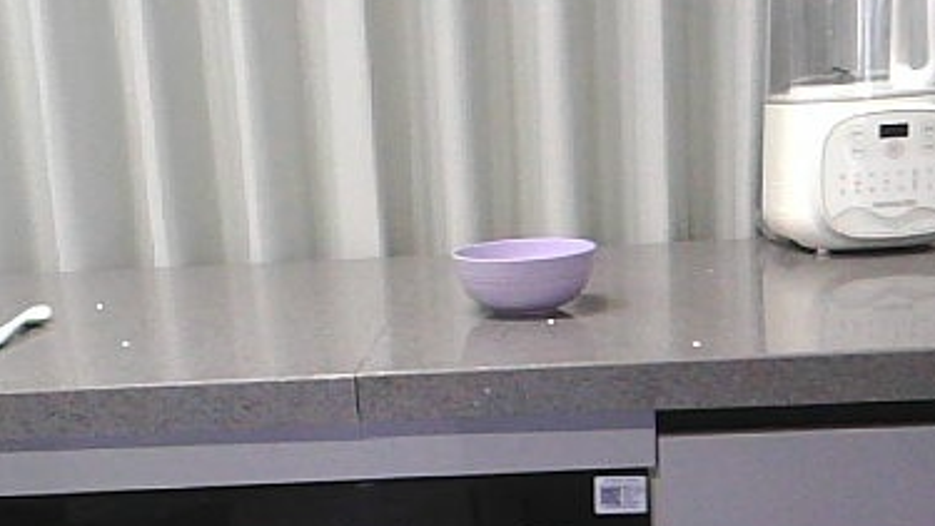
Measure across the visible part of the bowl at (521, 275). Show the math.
Actual size ≈ 11.3 cm
Endpoints: (462, 281), (589, 270)
Apparent size = √((589 − 462)² + (281 − 270)²) = 127 px
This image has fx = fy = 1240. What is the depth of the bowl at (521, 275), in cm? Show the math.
Distance from the camera = focal length × actual size ÷ apparent size = 1240 × 11.3 ÷ 127 = 110.3 cm
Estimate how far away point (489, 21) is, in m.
1.517
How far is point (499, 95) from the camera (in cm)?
154.3
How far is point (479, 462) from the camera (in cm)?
96.2
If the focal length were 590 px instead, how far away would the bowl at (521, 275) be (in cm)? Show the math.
Distance from the camera = focal length × actual size ÷ apparent size = 590 × 11.3 ÷ 127 = 52.5 cm
